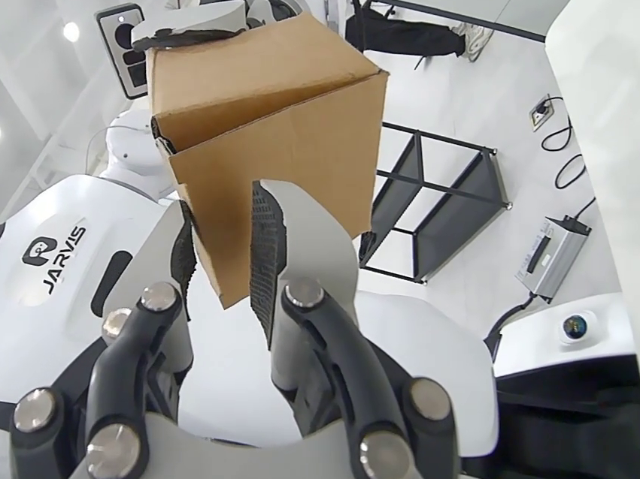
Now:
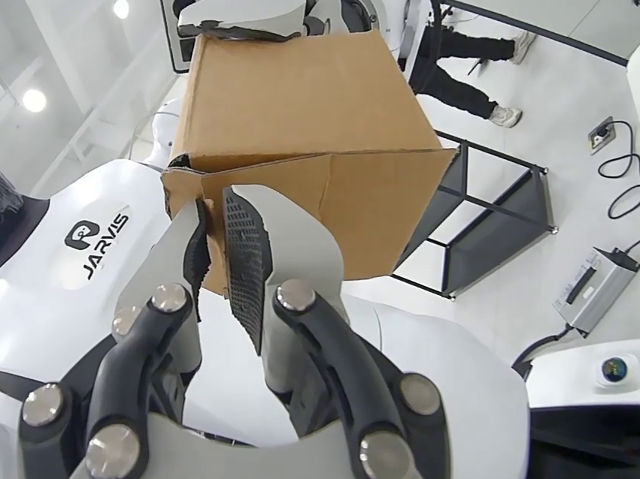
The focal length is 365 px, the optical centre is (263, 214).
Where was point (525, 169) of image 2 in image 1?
[476, 152]
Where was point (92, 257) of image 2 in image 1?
[51, 272]
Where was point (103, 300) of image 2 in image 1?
[66, 313]
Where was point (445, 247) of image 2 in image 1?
[412, 234]
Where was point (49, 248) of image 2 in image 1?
[7, 269]
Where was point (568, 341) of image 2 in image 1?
[534, 308]
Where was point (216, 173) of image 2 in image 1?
moved
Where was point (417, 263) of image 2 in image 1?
[388, 252]
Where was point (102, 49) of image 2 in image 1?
[55, 75]
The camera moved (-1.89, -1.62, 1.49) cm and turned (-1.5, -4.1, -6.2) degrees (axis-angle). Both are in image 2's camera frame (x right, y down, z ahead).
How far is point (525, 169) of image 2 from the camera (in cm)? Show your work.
Match in image 1: (476, 152)
Lens distortion: too large to triangulate
Depth ≈ 175.4 cm
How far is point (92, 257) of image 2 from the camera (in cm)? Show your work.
Match in image 1: (51, 272)
Lens distortion: small
Without the rotation = (51, 272) rotated by (1.5, 4.1, 6.2) degrees = (81, 239)
Disparity in y = 239 - 257 = -18 px
Pixels from centre = 239 - 214 = 25 px
Depth = (focal length × move down - pixels from centre × move ahead) / disparity = (365 × (-1.62) - 25 × 1.49) / (-18) = (-591.3 - 37.25) / (-18) = -628.55 / (-18) = 34.9 cm
